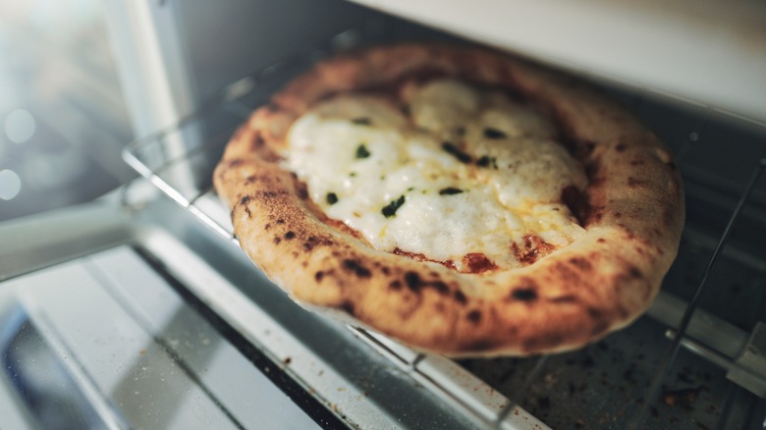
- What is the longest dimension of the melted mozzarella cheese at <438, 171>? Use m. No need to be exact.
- Approximately 0.15m
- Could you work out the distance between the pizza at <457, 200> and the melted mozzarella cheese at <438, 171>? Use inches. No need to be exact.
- Approximately 1in
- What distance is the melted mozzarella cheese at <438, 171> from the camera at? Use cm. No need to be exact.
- Approximately 39cm
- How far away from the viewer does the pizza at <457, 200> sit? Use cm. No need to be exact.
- Approximately 37cm
